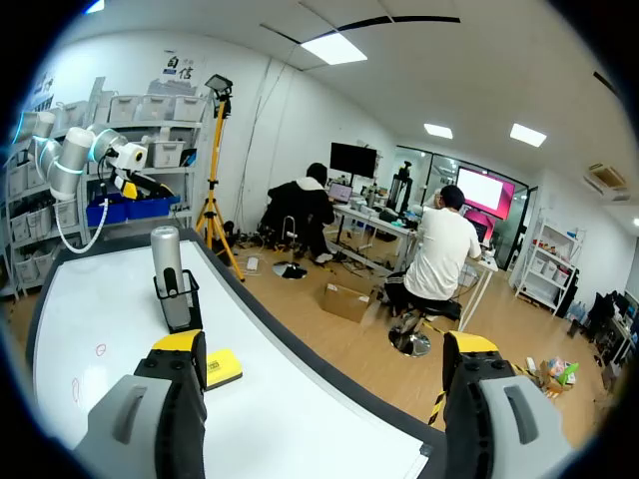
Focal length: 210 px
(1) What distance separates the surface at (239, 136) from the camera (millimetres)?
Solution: 2285 mm or so.
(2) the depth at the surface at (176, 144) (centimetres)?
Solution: About 133.7 cm.
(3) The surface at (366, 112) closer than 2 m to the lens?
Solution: no
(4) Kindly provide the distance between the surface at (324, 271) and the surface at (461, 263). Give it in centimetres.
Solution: Around 150.4 cm.
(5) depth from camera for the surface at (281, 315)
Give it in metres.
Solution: It's roughly 1.566 m from the lens.
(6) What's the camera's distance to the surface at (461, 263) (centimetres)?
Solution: I'd estimate 118.8 cm.
